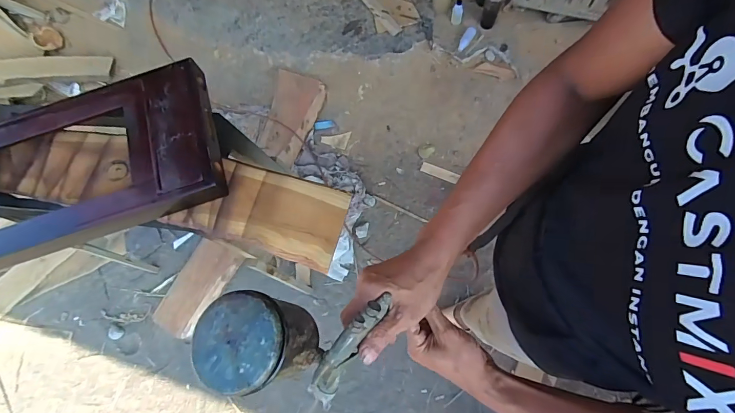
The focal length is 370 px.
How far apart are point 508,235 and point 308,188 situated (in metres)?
0.367

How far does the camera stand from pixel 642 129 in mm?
267

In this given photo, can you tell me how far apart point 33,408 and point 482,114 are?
200.1 centimetres

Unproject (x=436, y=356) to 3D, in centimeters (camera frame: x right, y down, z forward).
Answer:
(8.5, 18.4, 45.7)

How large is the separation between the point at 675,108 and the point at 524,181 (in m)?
0.174

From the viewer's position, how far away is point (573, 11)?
136.7cm

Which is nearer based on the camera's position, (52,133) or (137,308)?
(52,133)

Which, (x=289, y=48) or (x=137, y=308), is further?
(x=289, y=48)

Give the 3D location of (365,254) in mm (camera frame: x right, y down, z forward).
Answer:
(-7, 183, 1423)

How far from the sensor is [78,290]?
1479 millimetres

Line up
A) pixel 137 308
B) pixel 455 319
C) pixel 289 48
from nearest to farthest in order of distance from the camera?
pixel 455 319, pixel 137 308, pixel 289 48

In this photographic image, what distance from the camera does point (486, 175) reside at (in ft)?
1.340

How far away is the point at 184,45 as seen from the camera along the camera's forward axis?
169.4 centimetres

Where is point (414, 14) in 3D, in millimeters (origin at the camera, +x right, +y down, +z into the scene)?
(197, -806, 1566)

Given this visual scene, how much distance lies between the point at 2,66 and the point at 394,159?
5.507 feet

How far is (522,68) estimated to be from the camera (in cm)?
148.3

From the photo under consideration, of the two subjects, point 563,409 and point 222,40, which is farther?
point 222,40

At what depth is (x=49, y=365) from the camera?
4.562 feet

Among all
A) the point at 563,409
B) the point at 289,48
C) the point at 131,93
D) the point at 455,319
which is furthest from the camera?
the point at 289,48

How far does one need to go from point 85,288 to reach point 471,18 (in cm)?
189.4

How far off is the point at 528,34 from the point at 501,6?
15.4cm

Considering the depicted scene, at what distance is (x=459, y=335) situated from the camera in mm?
458

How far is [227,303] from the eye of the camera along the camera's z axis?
1.031 ft
